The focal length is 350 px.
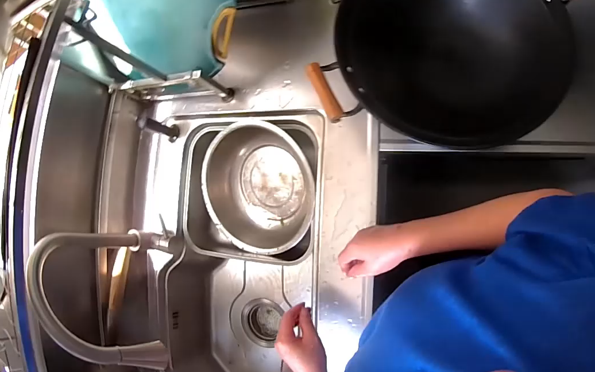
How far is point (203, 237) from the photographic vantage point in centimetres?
80.6

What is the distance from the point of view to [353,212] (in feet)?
2.059

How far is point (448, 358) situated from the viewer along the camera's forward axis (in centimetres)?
21.9

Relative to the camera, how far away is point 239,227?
782 millimetres

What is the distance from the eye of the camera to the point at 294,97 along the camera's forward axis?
67.8 centimetres

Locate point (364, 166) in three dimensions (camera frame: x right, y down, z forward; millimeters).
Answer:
(120, -35, 624)

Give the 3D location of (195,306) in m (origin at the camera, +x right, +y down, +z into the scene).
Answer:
(-0.272, 0.315, 0.859)

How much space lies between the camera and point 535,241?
9.10 inches

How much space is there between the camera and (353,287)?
0.615 m

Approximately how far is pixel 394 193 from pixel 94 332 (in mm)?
724

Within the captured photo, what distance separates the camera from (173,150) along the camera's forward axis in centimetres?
79.5

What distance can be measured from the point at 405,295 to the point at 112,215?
66.4cm

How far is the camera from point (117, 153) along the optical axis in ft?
2.409

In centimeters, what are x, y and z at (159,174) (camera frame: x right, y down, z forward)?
(-33.2, -2.1, 79.9)
